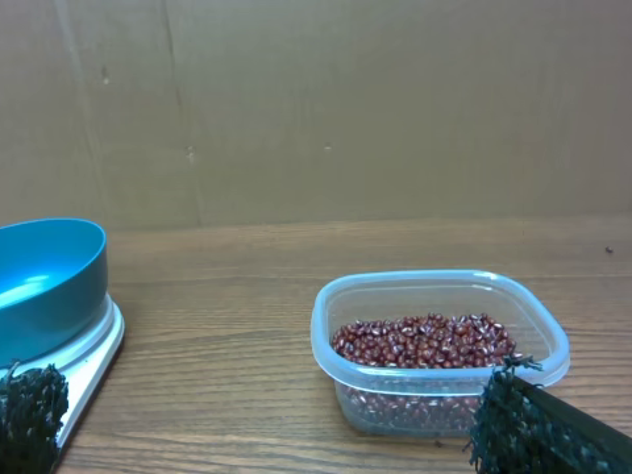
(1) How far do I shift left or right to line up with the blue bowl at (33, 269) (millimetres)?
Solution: left 249 mm
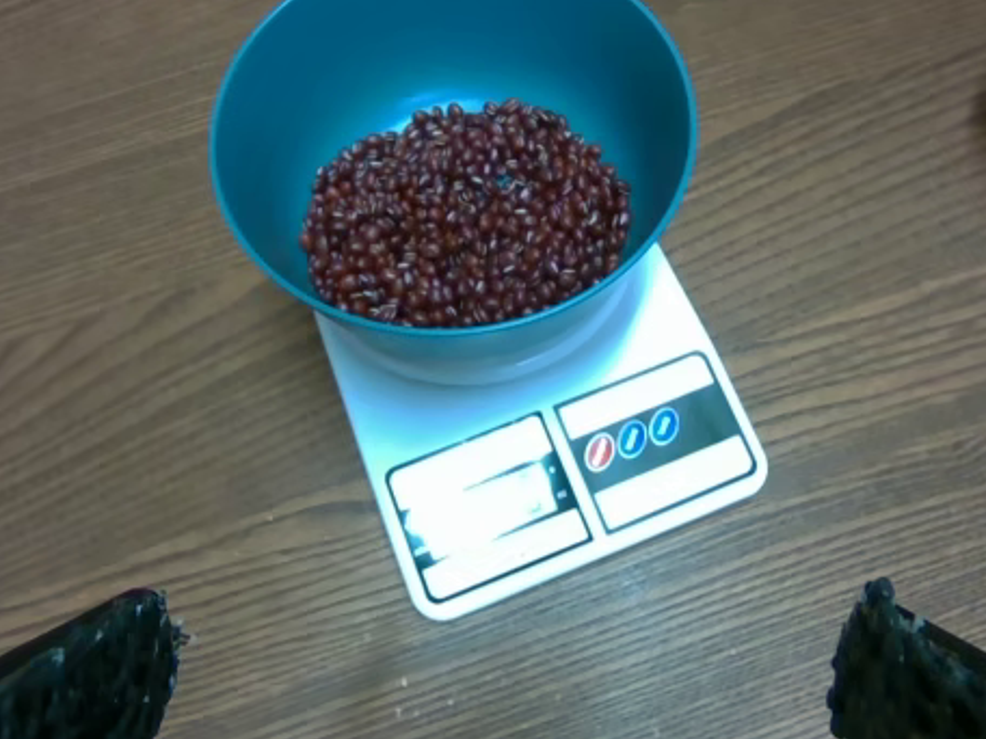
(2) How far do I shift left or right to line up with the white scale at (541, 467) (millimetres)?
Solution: right 10 mm
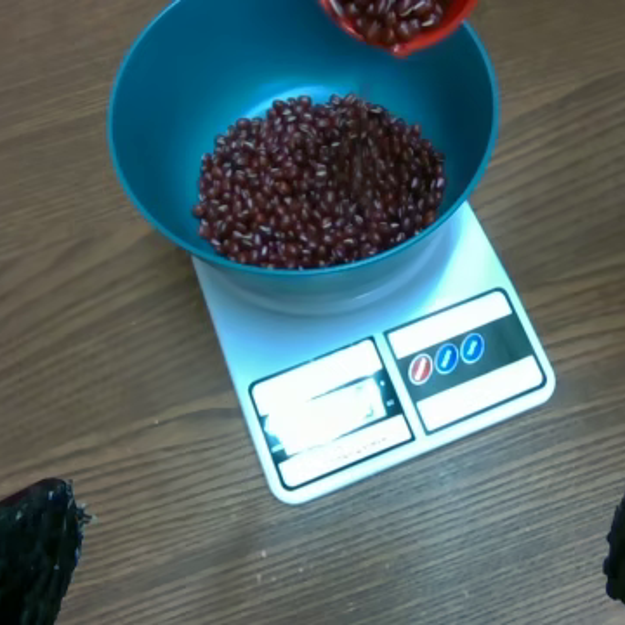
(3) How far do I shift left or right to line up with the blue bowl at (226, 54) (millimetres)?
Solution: left 66 mm
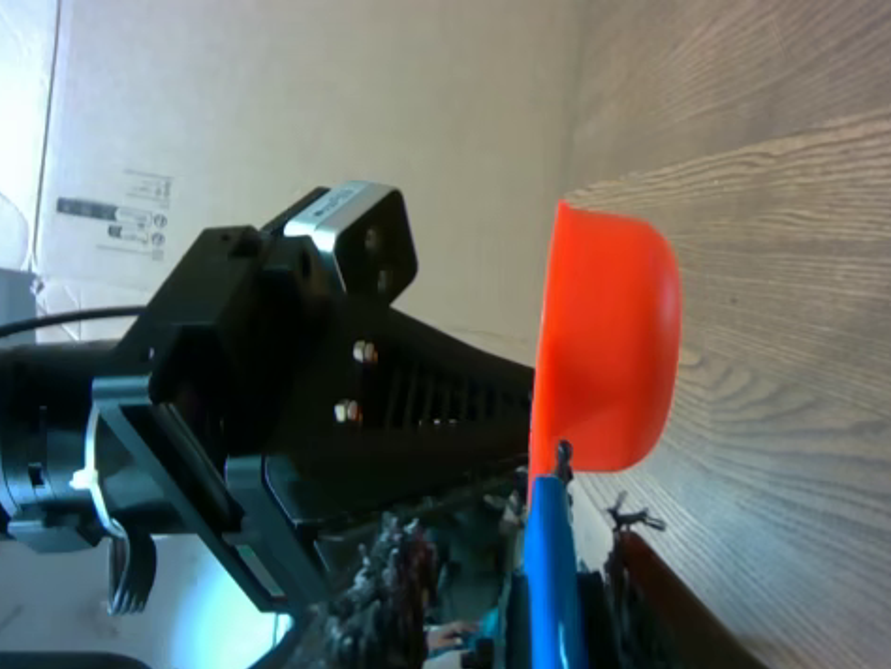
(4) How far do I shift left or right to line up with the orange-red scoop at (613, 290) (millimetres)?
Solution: right 19 mm
